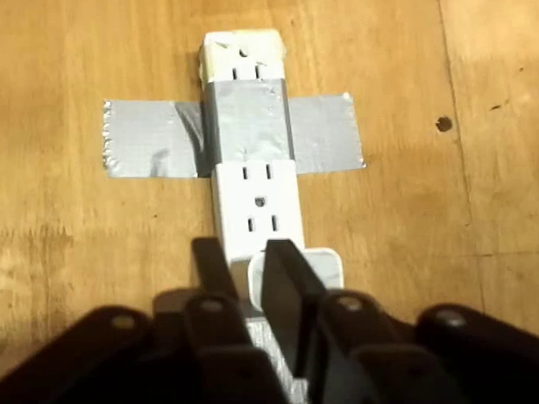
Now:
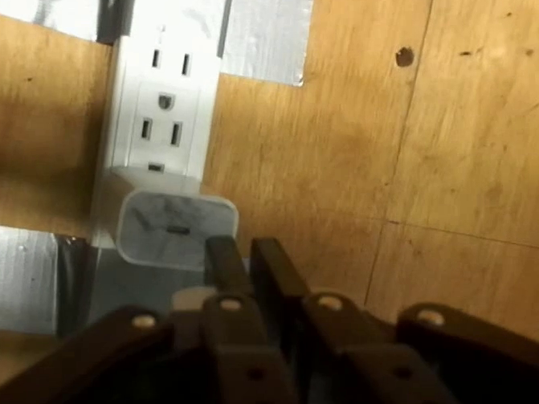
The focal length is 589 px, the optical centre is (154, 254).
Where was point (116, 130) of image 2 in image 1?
[228, 232]
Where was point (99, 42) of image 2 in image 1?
[200, 176]
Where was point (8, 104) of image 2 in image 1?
[143, 237]
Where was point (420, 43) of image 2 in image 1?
[453, 110]
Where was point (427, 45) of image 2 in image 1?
[460, 110]
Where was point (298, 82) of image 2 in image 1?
[361, 165]
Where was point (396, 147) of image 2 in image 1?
[464, 193]
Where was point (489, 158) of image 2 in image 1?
out of view
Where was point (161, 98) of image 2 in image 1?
[257, 200]
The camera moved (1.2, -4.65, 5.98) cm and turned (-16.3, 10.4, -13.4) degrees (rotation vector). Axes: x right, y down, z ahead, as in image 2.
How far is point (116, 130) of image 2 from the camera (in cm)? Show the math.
Same point in image 1: (228, 232)
Lens distortion: small
Corrected for the turn = (228, 232) rotated by (16.3, -10.4, 13.4) degrees = (145, 66)
Disparity in y = 66 − 130 = -64 px
Pixels from centre = 66 − 254 = -188 px
Depth = (focal length × move down − pixels from centre × move ahead) / disparity = (589 × (-4.65) − (-188) × 5.98) / (-64) = (-2738.85 − (-1124.24)) / (-64) = -1614.61 / (-64) = 25.2 cm
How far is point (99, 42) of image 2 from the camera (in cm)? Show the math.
Same point in image 1: (200, 176)
Lens distortion: small
Corrected for the turn = (200, 176) rotated by (16.3, -10.4, 13.4) degrees = (131, -4)
Disparity in y = -4 − 42 = -46 px
Pixels from centre = -4 − 254 = -258 px
Depth = (focal length × move down − pixels from centre × move ahead) / disparity = (589 × (-4.65) − (-258) × 5.98) / (-46) = (-2738.85 − (-1542.84)) / (-46) = -1196.01 / (-46) = 26.0 cm
